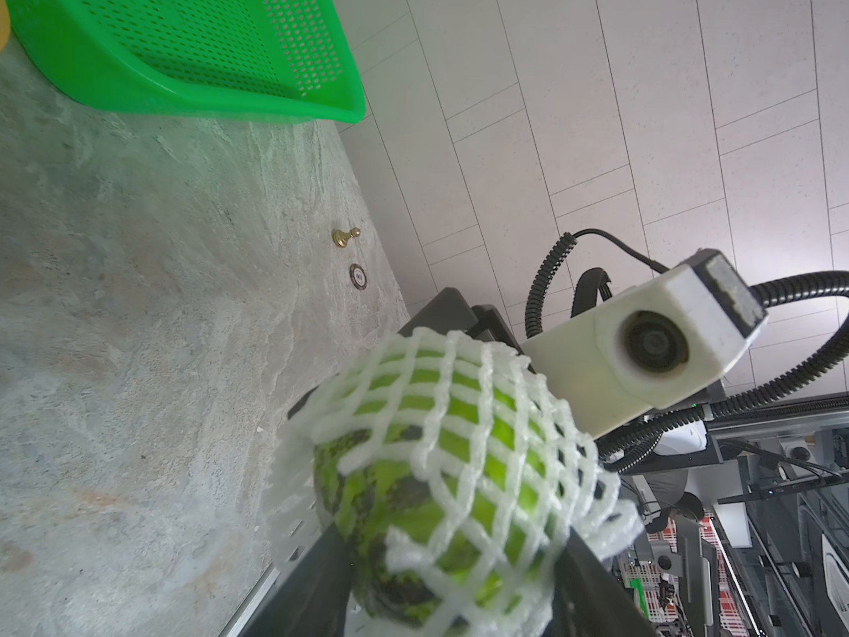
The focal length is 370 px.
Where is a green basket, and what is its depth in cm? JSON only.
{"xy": [231, 45], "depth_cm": 43.2}
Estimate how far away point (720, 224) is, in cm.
57.5
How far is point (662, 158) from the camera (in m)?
0.56
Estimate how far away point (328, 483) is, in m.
0.09
